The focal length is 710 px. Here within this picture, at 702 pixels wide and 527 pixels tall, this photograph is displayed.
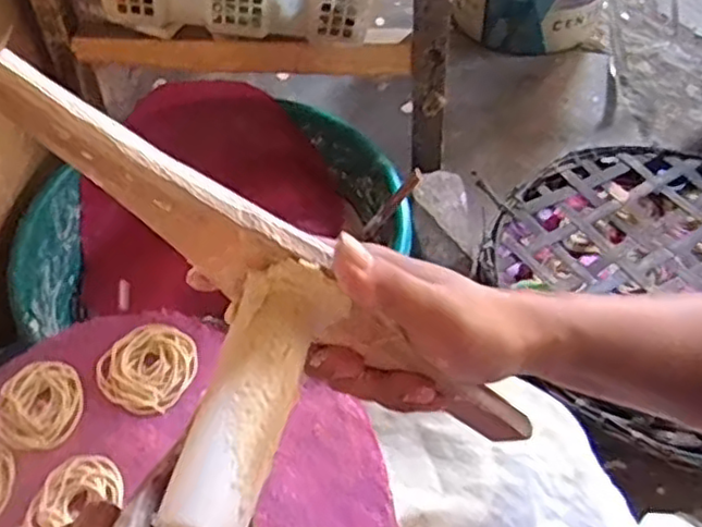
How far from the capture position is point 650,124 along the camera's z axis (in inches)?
46.36

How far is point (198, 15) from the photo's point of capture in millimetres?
809

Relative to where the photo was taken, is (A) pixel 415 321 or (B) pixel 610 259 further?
(B) pixel 610 259

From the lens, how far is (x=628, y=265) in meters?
0.890

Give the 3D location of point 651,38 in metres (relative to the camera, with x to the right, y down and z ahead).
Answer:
(0.560, -0.422, 1.295)

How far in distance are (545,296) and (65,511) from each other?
0.368 metres

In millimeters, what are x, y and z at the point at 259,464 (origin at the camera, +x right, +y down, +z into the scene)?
(-33, 70, 267)

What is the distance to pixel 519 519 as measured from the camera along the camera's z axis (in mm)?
618

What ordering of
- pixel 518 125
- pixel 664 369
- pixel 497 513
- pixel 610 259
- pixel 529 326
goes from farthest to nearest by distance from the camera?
pixel 518 125 → pixel 610 259 → pixel 497 513 → pixel 664 369 → pixel 529 326

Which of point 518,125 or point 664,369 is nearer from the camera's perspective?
point 664,369

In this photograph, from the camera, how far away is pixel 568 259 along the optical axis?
3.002ft

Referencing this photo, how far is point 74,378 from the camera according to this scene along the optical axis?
0.584 m

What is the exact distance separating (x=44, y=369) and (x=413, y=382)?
371mm

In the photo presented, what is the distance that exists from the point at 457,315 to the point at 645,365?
0.440 feet

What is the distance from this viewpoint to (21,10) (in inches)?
32.04

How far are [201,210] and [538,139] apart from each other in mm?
941

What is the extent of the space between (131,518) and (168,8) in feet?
2.201

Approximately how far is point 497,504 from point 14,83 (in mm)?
521

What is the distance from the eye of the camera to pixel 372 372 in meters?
0.347

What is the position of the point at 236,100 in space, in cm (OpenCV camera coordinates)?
(-14.8, -21.2, 89.7)

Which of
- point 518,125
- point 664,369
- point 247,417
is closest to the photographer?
point 247,417

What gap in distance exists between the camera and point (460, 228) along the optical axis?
89.6cm
